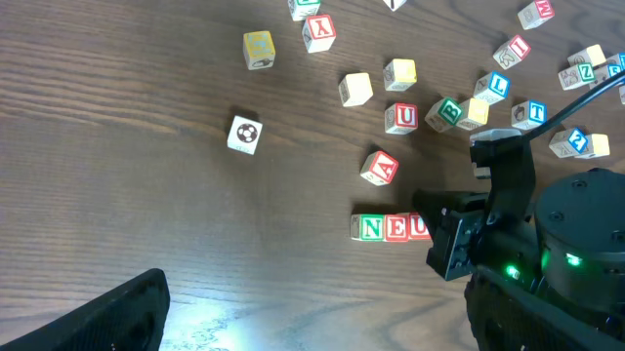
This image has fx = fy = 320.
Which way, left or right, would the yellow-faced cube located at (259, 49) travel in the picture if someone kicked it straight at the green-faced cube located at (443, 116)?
right

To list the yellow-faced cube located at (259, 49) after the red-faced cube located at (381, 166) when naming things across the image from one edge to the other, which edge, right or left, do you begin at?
right

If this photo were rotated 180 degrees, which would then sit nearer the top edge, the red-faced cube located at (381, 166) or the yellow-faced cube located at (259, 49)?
the red-faced cube

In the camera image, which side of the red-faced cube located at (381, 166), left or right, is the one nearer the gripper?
left

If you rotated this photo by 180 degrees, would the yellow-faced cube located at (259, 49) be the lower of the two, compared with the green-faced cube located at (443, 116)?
yes

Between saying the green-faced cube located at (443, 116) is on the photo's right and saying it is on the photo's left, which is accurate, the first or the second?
the first

